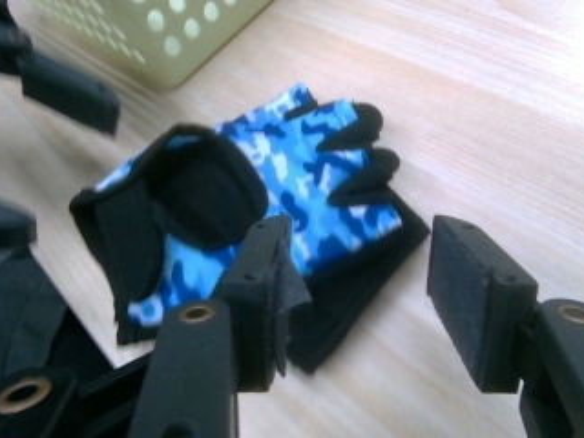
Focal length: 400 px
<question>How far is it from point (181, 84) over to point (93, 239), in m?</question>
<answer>~0.117 m</answer>
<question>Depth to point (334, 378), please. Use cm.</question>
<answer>I'd estimate 13.6 cm.</answer>
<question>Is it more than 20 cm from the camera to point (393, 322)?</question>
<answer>No.</answer>
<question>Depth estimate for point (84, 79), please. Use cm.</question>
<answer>I'd say 17.7 cm.</answer>
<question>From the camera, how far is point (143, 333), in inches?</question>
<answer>Somewhere near 5.1 in.</answer>
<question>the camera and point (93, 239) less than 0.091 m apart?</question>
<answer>No.</answer>
